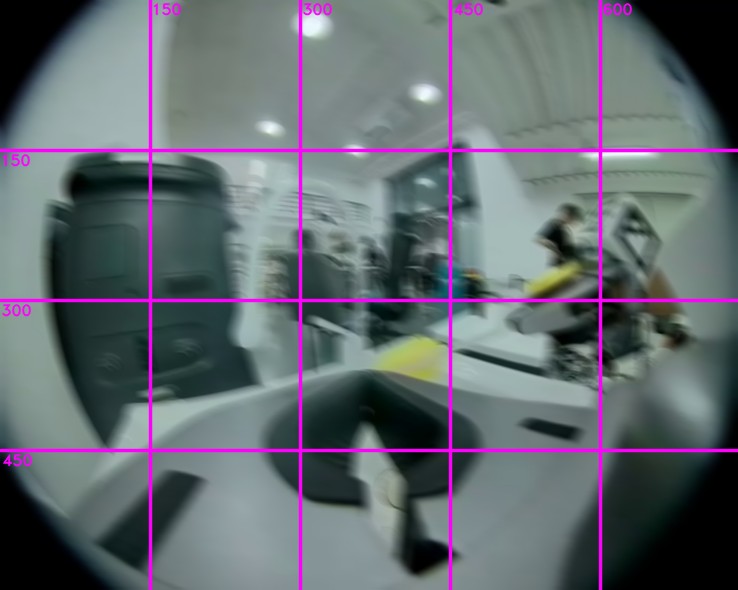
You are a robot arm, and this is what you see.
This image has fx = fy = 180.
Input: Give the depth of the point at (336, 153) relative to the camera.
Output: 4.95 metres
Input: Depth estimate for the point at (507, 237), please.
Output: 3.57 metres
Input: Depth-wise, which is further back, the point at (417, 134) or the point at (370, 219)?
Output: The point at (370, 219)
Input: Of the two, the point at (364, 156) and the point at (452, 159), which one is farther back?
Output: The point at (364, 156)
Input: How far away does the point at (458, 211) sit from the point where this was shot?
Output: 4.71 metres
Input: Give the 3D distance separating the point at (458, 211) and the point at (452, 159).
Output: 1.67 metres
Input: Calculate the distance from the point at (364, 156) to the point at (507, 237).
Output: 5.25 metres
